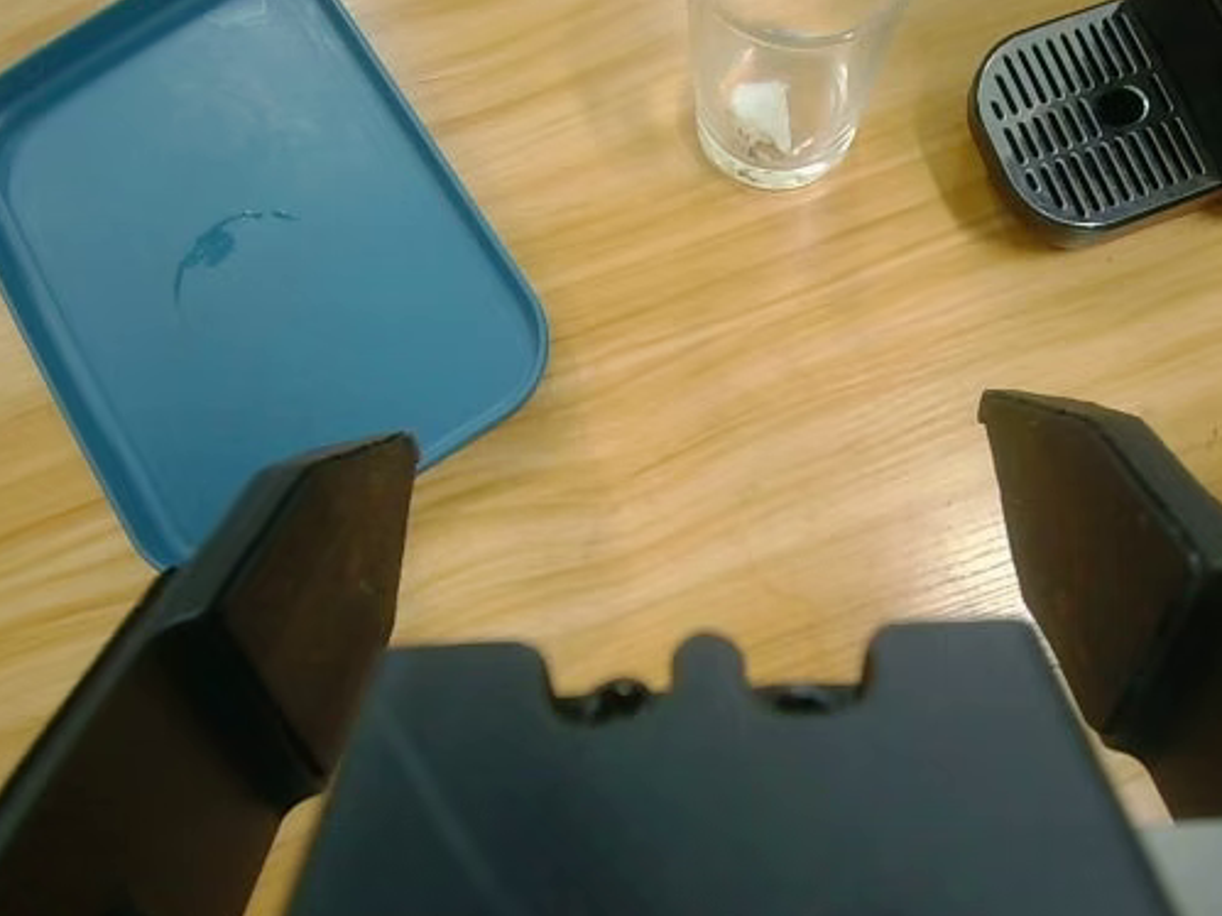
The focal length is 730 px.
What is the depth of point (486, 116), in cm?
29.6
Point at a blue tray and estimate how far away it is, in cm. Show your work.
Pixel: (236, 258)
Edges: (43, 375), (430, 138)
Apparent size = sqrt((430 - 43)**2 + (375 - 138)**2) = 454 px
Physical size ~ 17.3 cm
Distance = focal length * physical size / apparent size = 730 * 17.3 / 454 = 27.8 cm
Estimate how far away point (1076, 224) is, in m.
0.263
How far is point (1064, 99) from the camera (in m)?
0.269
